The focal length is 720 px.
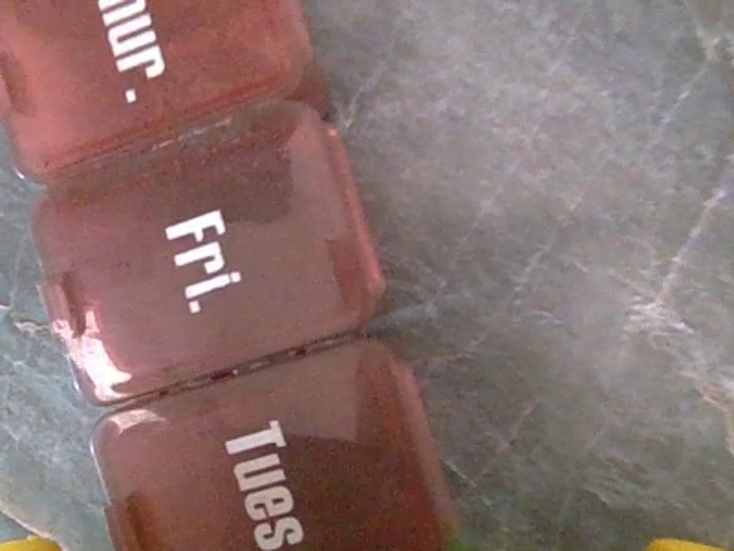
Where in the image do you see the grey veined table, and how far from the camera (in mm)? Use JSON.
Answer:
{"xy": [709, 149], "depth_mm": 99}

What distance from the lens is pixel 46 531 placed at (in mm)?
110

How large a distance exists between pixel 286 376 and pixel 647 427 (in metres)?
0.051

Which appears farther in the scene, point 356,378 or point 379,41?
point 379,41

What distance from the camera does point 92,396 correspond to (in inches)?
3.51

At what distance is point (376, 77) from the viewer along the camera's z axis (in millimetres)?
105

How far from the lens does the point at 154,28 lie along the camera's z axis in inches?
3.45

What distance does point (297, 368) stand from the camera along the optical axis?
0.085 m

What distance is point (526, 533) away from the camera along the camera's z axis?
3.97 inches

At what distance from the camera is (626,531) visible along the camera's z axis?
0.325ft

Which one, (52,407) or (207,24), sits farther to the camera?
(52,407)

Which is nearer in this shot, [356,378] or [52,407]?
[356,378]

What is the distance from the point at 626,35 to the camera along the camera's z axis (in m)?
0.100

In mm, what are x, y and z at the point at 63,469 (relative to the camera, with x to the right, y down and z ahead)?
(-48, 31, 110)

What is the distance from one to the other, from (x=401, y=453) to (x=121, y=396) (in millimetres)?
36

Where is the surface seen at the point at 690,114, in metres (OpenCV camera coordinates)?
(0.044, -0.022, 0.099)

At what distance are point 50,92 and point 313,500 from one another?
6.0 centimetres

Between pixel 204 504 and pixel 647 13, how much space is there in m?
0.088
